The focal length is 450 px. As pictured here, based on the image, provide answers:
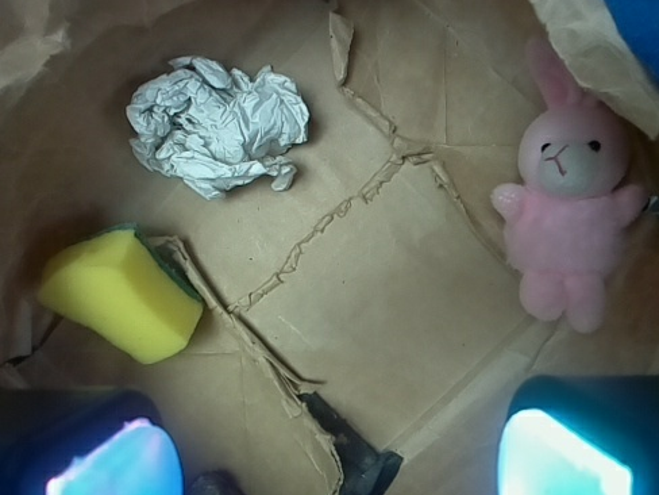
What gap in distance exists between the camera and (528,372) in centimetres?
19.5

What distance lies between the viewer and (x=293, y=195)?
0.202m

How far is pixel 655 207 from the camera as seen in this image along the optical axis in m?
0.163

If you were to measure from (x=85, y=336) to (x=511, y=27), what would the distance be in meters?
0.241

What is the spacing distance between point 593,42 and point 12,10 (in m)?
0.144

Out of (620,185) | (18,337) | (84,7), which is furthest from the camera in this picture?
(18,337)

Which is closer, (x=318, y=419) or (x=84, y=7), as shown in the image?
(x=84, y=7)

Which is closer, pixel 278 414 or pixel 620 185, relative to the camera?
pixel 620 185

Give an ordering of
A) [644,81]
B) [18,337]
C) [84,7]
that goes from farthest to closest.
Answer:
[18,337] → [84,7] → [644,81]

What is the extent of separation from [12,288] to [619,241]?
243 mm

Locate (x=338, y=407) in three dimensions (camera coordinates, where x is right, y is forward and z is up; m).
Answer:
(0.004, 0.206, -0.075)

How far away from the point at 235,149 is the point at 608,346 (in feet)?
0.520

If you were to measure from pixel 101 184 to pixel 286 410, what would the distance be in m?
0.131

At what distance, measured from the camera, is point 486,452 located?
0.199 meters

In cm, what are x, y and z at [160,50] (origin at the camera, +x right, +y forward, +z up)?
(-6.8, 17.6, 7.9)

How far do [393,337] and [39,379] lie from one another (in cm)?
17.4

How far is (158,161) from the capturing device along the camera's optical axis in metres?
0.188

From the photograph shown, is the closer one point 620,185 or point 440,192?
point 620,185

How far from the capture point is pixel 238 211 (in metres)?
0.205

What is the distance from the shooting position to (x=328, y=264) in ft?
0.662

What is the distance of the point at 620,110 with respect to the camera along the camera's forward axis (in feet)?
0.327

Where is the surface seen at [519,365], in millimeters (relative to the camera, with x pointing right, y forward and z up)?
(85, 197, -53)

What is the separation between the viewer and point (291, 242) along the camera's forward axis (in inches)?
7.99
